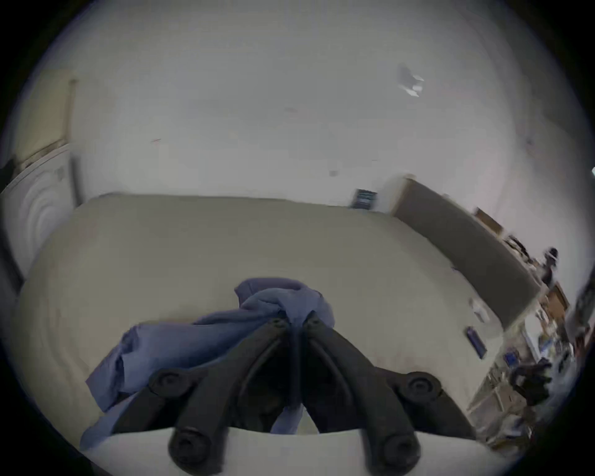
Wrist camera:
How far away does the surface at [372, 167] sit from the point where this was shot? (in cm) 102.6cm
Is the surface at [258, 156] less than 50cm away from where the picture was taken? no
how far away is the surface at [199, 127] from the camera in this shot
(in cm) 63.1cm
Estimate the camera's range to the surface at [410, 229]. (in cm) 102.3cm
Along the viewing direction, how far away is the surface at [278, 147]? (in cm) 81.0cm
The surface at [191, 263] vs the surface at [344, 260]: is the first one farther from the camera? no
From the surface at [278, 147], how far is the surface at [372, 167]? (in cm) 62.2cm
